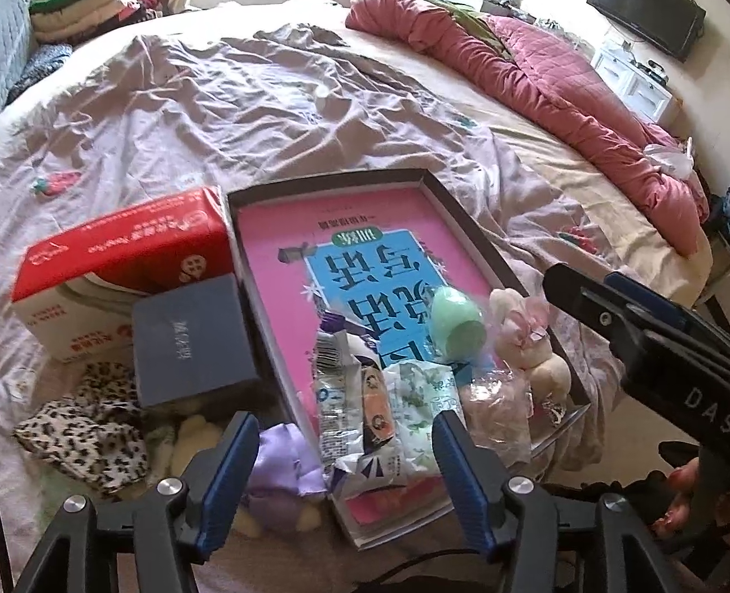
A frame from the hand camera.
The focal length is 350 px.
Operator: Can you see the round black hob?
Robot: no
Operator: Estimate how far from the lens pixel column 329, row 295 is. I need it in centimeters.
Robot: 28.1 centimetres
